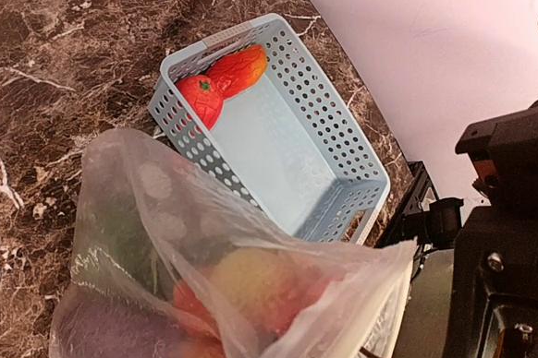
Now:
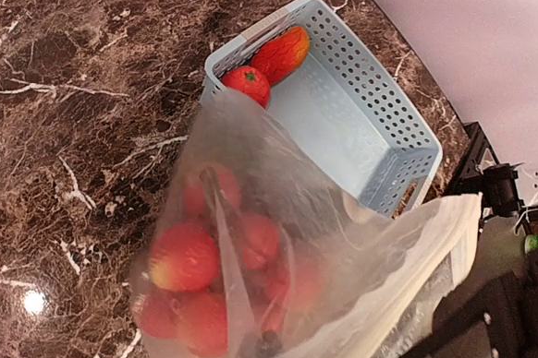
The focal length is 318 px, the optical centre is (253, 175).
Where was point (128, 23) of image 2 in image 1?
[87, 15]
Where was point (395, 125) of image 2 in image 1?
[344, 155]
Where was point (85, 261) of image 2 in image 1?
[6, 266]
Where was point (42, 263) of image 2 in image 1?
out of view
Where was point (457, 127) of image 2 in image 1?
[402, 165]
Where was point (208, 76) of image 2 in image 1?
[162, 78]
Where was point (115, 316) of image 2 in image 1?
[35, 333]
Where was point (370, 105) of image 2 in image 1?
[320, 133]
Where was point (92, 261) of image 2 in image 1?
[14, 267]
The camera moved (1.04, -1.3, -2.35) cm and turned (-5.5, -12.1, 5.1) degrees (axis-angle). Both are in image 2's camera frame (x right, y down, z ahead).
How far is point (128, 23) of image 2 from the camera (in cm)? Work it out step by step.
In image 1: (87, 15)
Lens distortion: too large to triangulate
Estimated depth: about 36.2 cm
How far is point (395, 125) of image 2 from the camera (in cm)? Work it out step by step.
In image 1: (344, 155)
Lens distortion: too large to triangulate
Estimated depth: about 43.8 cm
